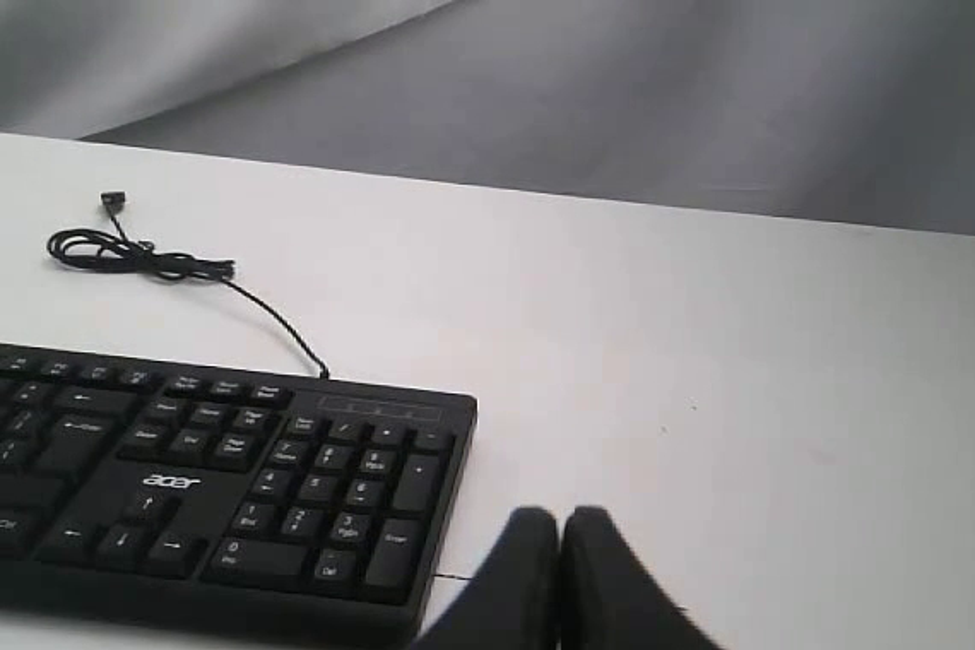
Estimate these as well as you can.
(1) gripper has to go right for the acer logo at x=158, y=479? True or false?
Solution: False.
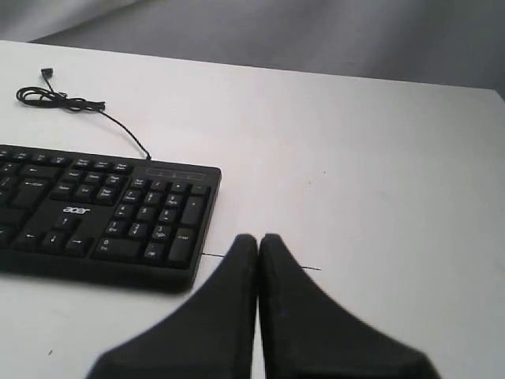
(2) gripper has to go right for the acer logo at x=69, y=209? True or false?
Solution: False.
